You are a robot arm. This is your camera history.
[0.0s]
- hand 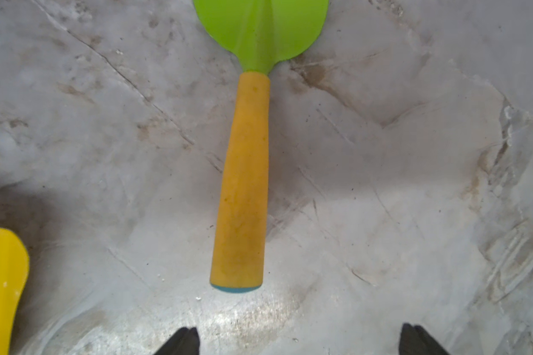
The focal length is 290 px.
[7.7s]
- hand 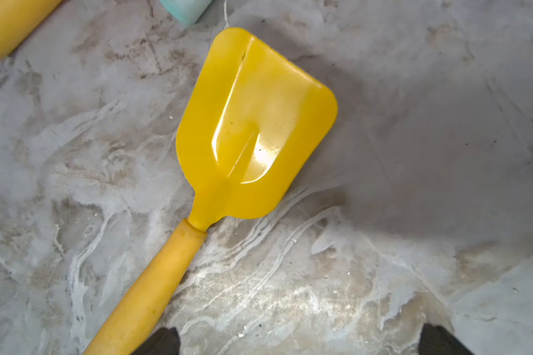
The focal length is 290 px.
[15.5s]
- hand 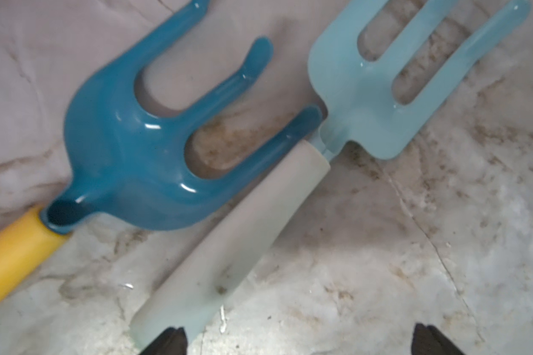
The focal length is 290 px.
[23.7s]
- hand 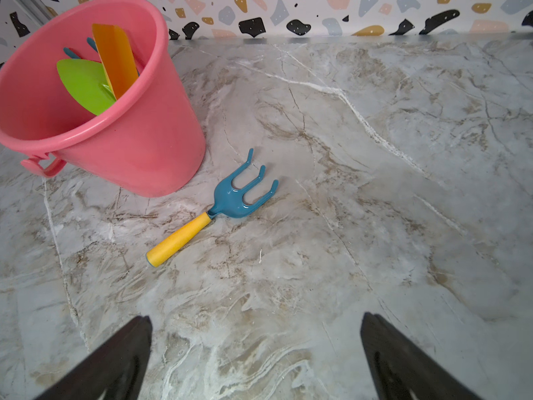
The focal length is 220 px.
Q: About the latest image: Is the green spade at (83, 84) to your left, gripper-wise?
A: yes
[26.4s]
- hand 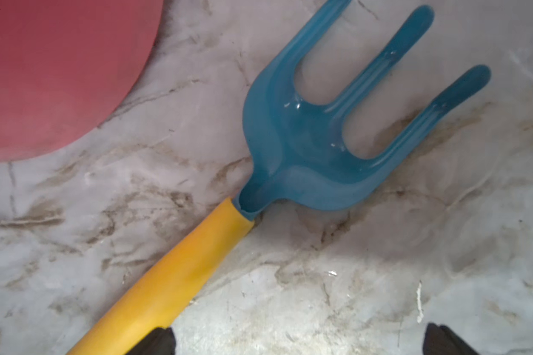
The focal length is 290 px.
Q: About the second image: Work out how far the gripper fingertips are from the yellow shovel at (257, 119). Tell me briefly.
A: Roughly 10.5 centimeters.
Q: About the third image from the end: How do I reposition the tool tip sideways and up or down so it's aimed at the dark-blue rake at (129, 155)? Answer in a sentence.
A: You'd go 7.3 centimeters to the left and 4.3 centimeters up.
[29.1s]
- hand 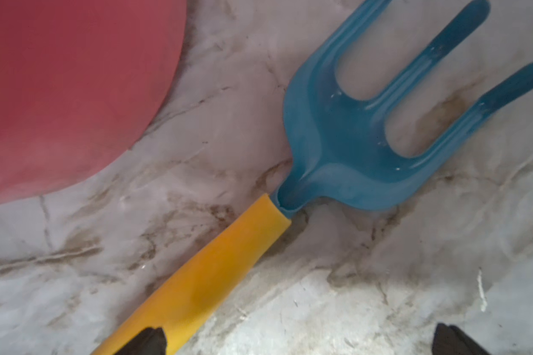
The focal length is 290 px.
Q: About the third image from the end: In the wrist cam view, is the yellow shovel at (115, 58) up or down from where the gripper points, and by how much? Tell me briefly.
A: A correction of 10.8 centimeters up.
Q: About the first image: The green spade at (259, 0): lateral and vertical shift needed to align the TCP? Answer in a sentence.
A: Move the gripper 2.4 centimeters to the left and 9.9 centimeters up.
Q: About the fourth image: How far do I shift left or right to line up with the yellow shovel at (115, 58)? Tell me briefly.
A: Maybe 17.6 centimeters to the left.
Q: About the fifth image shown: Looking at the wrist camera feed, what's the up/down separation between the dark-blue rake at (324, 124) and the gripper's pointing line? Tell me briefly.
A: About 5.0 centimeters up.
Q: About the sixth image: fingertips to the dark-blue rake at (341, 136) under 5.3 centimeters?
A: no
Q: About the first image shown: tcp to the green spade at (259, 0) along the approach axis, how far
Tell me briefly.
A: Close to 11.0 centimeters.
